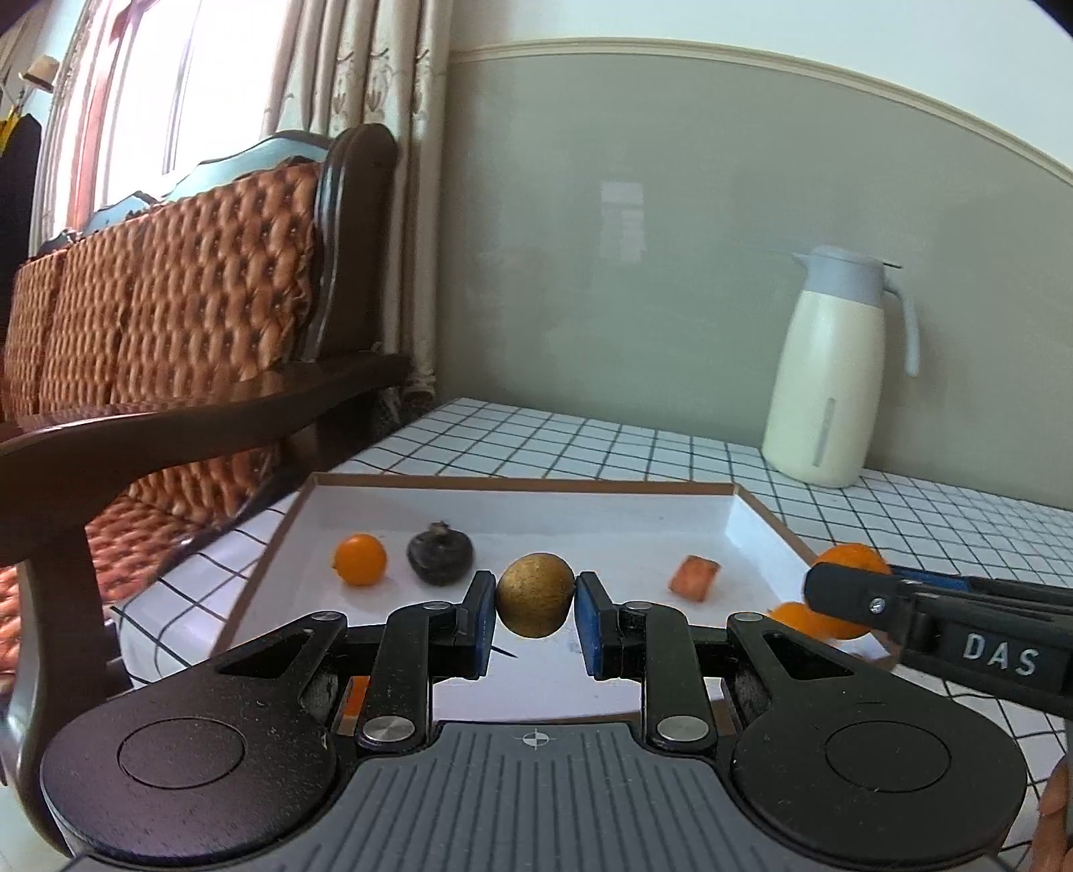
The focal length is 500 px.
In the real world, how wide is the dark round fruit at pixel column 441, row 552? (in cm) It's about 4.0 cm across.
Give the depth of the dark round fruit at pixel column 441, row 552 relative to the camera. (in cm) 30.3 cm.
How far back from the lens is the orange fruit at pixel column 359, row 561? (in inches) 11.4 in from the camera.
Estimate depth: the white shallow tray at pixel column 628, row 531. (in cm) 38.3 cm from the camera.
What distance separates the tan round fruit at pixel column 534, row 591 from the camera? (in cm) The camera is 13.4 cm from the tan round fruit at pixel column 534, row 591.
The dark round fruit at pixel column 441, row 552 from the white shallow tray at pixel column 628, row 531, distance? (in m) Estimated: 0.152 m.
